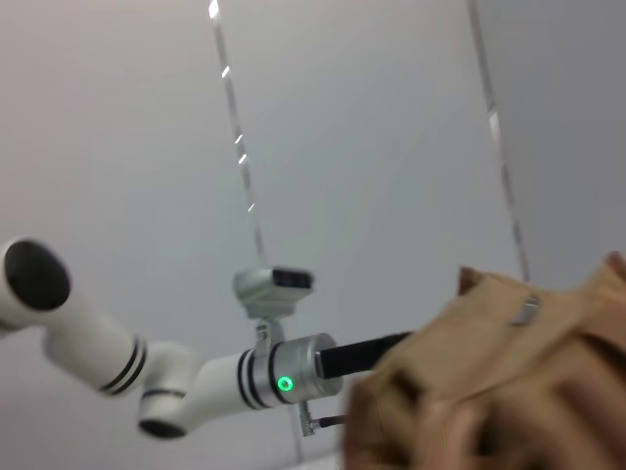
Question: is the point at column 125, row 436 closer than 38 cm to the camera
Reply YES or NO.
Answer: NO

Question: Which one is less deep in the scene, the point at column 3, row 386 or the point at column 382, row 20?
Answer: The point at column 3, row 386

Question: The point at column 374, row 182 — depth in centimeters? A rough figure will do.
Answer: Approximately 89 cm

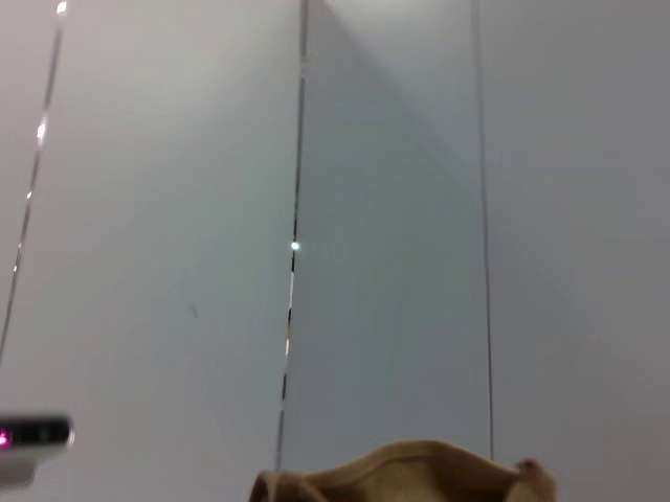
Question: is the point at column 422, row 389 closer than 140 cm to the camera
Reply YES or NO.
Answer: YES

Question: Which one is less deep in the scene, the point at column 527, row 247 or the point at column 192, row 276?
Answer: The point at column 527, row 247

Question: The point at column 438, row 395 — depth in centimeters? A rough figure will do.
Answer: Approximately 73 cm

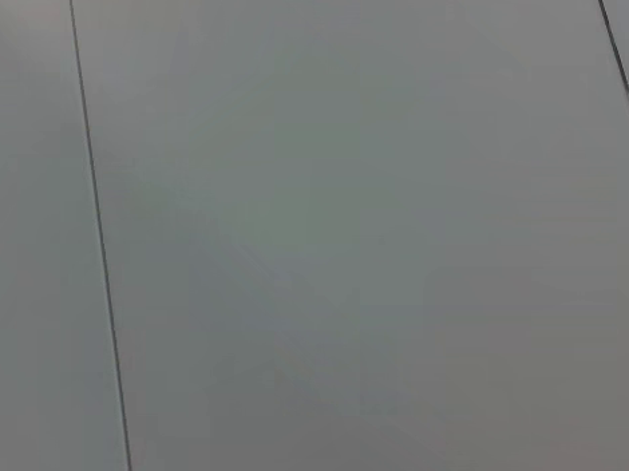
Question: is the point at column 269, row 209 closer than 110 cm to the camera
Reply YES or NO.
Answer: YES

Question: The point at column 299, row 22 — depth in centimeters? A rough figure will do.
Answer: Approximately 58 cm

